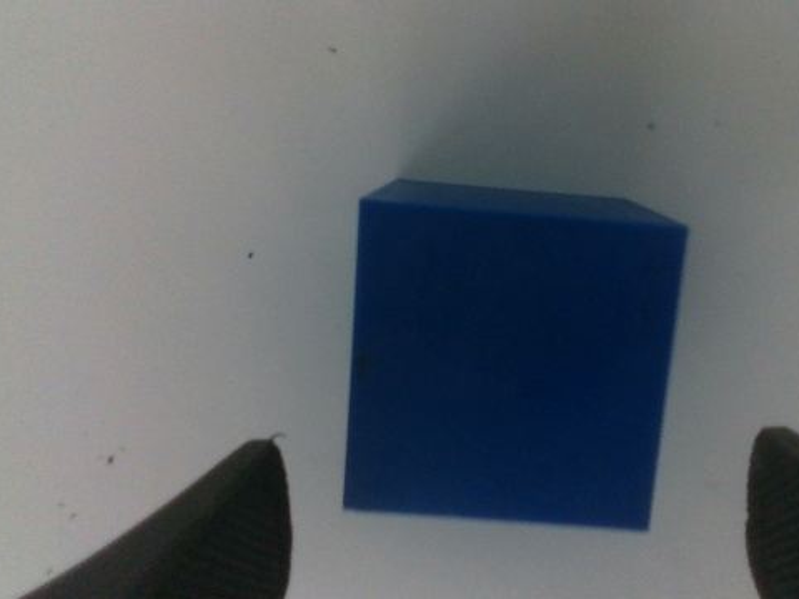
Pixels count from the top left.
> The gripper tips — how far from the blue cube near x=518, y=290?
Distance from the claw tips to the blue cube near x=518, y=290 is estimated at 3.1 centimetres.
